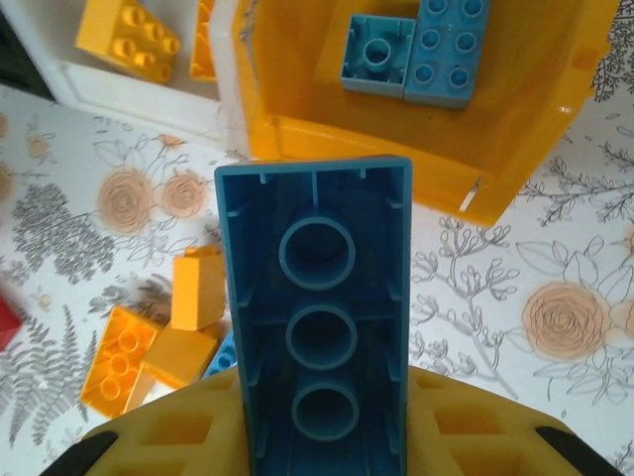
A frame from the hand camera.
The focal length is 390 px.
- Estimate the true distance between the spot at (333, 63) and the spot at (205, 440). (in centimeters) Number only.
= 20
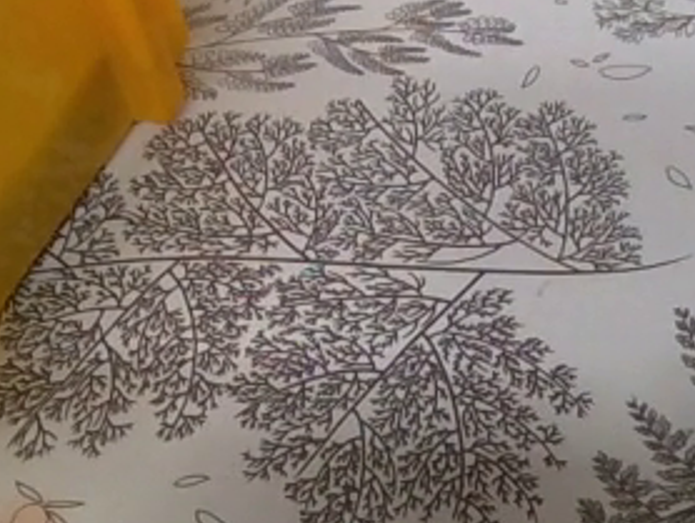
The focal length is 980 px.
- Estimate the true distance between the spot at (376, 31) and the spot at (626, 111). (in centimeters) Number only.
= 6
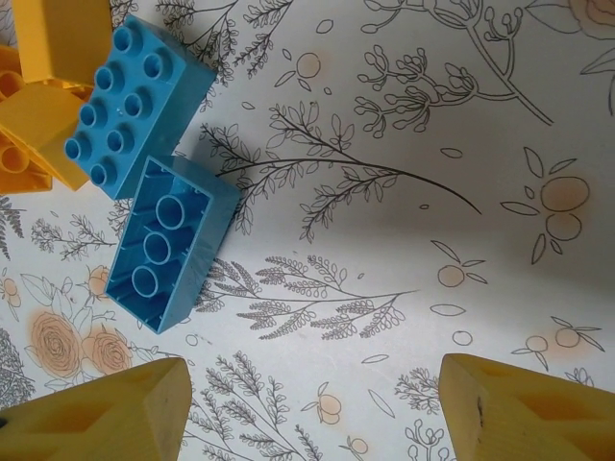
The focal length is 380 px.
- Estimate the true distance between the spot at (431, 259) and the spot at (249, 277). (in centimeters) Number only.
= 7
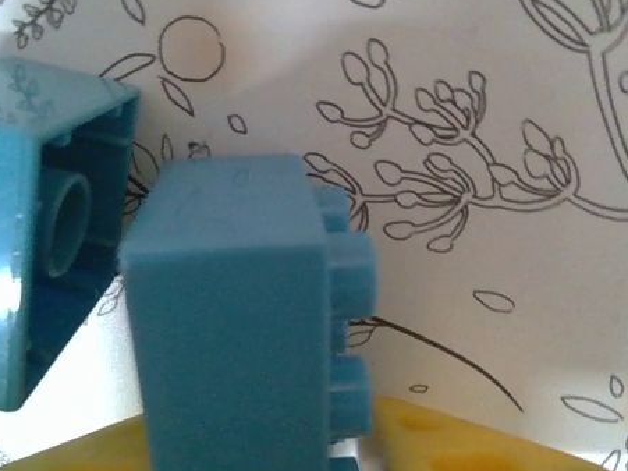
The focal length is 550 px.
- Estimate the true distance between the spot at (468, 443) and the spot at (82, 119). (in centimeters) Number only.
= 6
